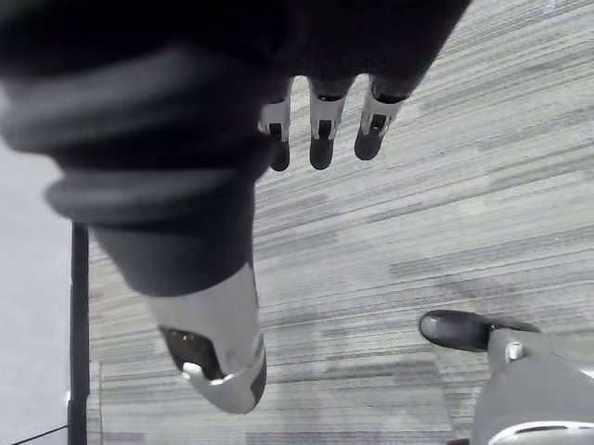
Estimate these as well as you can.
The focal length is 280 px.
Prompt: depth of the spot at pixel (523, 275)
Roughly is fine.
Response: 532mm

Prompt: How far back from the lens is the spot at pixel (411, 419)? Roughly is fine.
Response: 549mm

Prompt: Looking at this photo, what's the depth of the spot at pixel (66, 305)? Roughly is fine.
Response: 888mm

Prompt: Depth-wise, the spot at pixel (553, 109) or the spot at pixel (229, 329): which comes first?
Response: the spot at pixel (229, 329)

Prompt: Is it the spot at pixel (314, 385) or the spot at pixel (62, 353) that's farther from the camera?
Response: the spot at pixel (62, 353)

